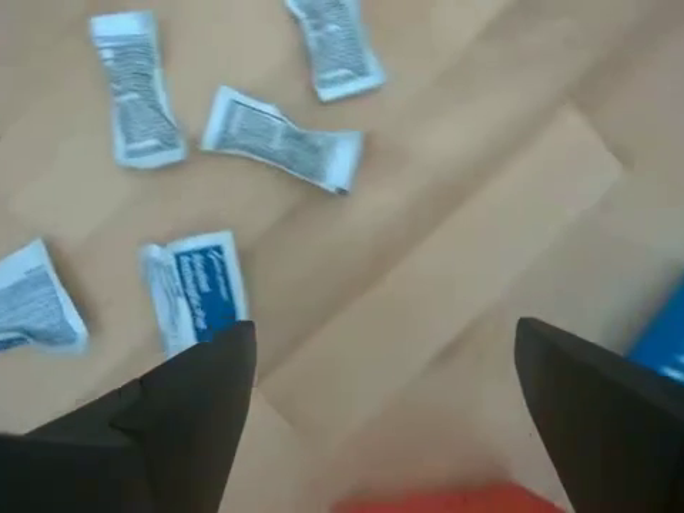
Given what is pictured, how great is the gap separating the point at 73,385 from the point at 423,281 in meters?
0.16

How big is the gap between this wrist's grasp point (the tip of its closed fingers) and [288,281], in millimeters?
99

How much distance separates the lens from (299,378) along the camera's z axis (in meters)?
0.21

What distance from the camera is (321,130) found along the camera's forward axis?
19.7 cm

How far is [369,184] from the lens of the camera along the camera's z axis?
0.660 feet

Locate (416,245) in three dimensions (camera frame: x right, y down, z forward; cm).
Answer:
(3.3, -0.5, 20.5)

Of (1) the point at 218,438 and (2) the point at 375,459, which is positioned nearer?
(1) the point at 218,438

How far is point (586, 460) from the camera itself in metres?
0.08

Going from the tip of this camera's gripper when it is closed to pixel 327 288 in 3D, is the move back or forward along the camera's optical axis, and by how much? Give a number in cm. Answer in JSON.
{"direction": "forward", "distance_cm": 9.4}

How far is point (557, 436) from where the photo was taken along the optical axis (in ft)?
0.29

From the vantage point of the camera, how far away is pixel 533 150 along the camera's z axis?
0.673 feet

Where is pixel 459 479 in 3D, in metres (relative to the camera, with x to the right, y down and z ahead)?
(0.054, 0.102, 0.210)

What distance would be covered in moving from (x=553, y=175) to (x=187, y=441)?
192 mm

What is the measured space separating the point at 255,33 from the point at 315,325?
12.6cm

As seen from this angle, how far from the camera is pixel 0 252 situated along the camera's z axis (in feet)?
0.62

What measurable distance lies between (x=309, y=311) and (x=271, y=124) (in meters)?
0.08

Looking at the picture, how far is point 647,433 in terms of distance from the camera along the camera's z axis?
6.6cm

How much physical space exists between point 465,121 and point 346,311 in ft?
0.32

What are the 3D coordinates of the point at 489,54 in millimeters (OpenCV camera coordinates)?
(65, -88, 201)

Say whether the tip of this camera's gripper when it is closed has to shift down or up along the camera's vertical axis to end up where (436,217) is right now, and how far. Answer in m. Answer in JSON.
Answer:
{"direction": "up", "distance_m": 0.037}

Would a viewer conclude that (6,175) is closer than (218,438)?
No

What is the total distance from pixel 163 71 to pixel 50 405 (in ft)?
0.48

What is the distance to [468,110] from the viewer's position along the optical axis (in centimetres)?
20.2

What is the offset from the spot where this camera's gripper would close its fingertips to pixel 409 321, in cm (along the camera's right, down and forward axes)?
(1.9, 1.0, 9.8)
